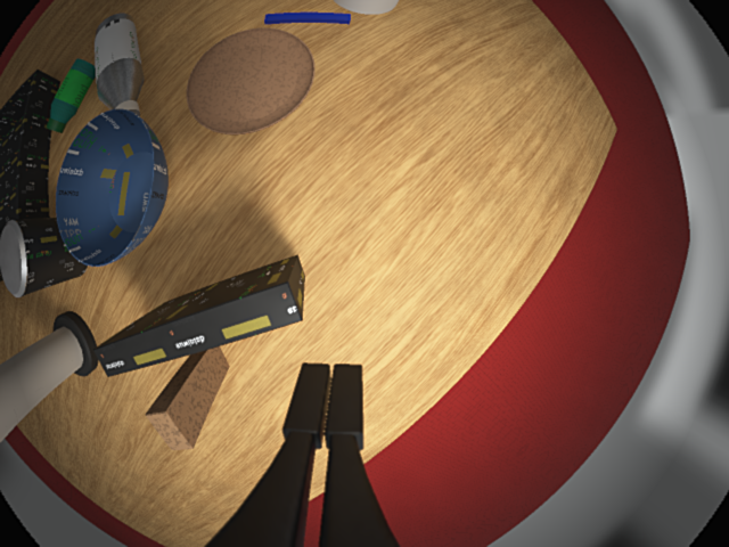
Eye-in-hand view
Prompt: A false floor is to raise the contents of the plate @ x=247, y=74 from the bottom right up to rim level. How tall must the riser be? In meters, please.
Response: 0.012 meters

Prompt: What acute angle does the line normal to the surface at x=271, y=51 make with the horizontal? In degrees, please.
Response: 89°

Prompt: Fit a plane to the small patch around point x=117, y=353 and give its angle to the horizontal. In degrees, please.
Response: 0°

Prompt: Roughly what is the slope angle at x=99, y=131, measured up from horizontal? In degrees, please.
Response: 77°

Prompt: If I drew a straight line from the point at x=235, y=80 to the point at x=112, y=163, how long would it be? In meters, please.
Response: 0.158 meters

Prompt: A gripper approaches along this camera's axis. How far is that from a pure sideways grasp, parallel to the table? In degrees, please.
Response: 74°

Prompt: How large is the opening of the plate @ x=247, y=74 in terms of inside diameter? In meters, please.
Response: 0.130 meters

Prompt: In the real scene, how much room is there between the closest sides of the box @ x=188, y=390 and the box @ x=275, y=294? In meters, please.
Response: 0.032 meters

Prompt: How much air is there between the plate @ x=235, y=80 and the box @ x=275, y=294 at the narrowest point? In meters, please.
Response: 0.123 meters

